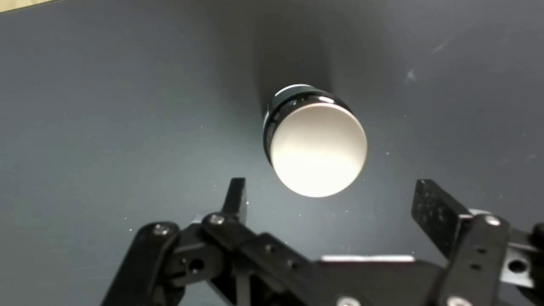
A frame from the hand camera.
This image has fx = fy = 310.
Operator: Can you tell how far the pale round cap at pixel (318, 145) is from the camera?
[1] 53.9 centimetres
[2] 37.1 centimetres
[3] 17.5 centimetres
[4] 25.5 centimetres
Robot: 3
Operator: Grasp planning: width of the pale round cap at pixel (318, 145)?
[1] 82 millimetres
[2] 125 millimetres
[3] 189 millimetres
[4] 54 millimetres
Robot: 4
